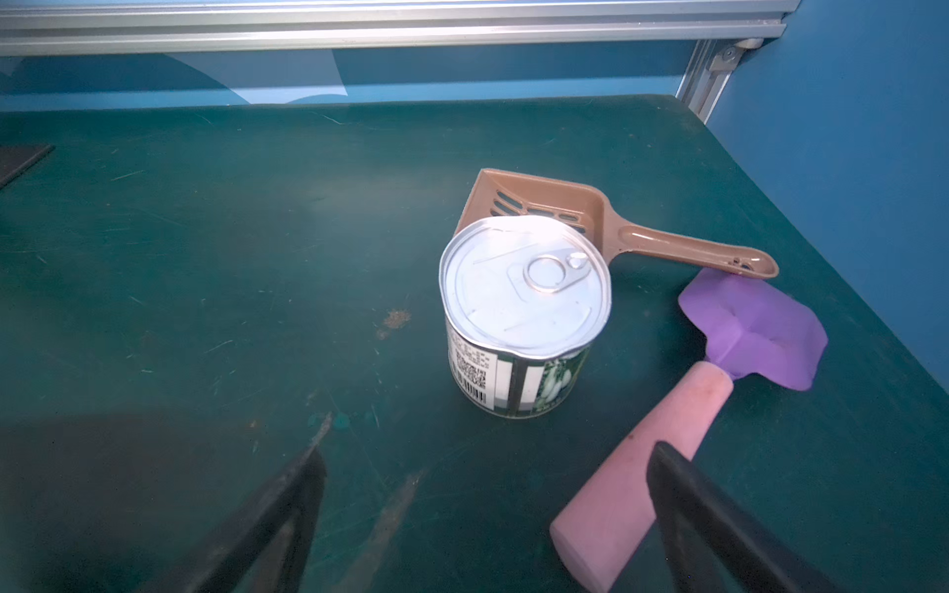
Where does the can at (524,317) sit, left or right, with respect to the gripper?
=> Right.
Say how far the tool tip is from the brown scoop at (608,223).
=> 18.7 centimetres.
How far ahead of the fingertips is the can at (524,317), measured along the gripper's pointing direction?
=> 5.9 centimetres.
